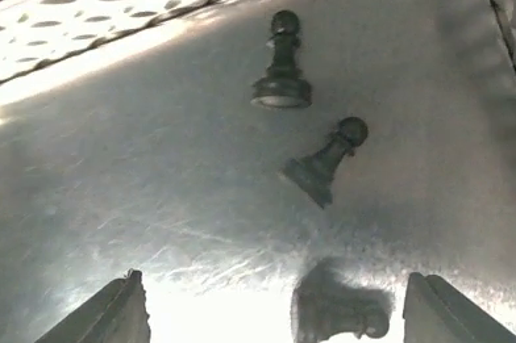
Question: Figure out if the end effector must move up or down in its own image frame to point at the pawn at (282, 90).
Answer: up

Question: How far forward is the pawn at (282, 90), measured from the fingertips along where the gripper points?
Answer: 4.5 cm

